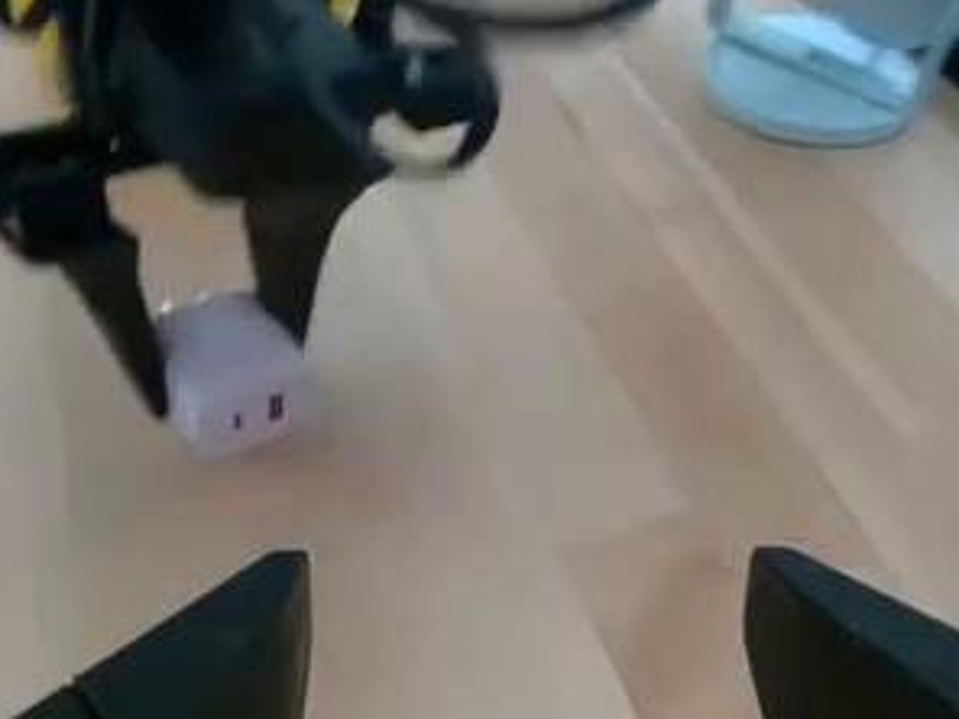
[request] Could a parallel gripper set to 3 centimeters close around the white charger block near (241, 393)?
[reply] No.
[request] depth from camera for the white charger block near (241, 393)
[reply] 32.8 centimeters.
